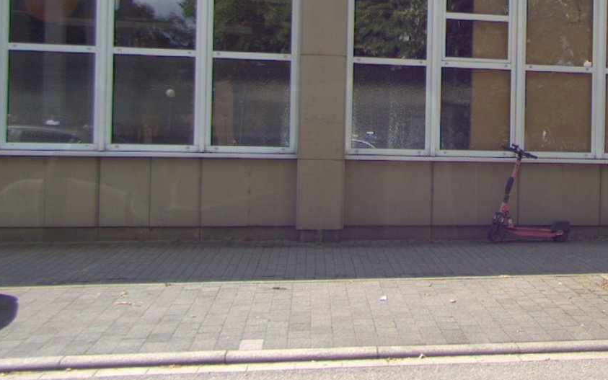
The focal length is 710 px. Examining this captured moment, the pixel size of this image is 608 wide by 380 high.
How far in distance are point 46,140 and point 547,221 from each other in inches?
247

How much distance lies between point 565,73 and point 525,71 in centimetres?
59

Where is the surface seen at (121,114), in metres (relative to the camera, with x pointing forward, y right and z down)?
(10.49, -2.45, -1.03)

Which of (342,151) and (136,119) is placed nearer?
(342,151)

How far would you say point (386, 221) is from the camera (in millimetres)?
9284

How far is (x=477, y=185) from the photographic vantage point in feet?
30.2

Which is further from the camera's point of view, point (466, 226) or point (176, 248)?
point (466, 226)

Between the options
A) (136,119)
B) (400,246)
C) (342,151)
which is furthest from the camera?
(136,119)

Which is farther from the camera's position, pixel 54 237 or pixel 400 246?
pixel 54 237

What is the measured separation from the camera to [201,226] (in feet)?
30.6

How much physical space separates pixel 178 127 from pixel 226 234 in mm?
1939

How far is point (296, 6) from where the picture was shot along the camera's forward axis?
28.8ft

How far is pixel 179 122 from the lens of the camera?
33.5 feet

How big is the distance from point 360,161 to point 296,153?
2.89 ft

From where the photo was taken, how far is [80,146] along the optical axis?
9.15 metres

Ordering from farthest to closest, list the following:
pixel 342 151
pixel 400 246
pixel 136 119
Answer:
1. pixel 136 119
2. pixel 342 151
3. pixel 400 246

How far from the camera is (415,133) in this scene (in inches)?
402

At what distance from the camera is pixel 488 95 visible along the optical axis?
9.38 meters

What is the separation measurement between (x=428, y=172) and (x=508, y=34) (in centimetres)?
212

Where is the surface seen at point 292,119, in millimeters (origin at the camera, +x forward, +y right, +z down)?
(9010, -128, -850)

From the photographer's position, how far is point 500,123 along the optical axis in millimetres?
9414

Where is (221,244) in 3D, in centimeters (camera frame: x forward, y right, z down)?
(845, -88, 58)

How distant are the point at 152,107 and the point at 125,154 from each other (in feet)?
4.57
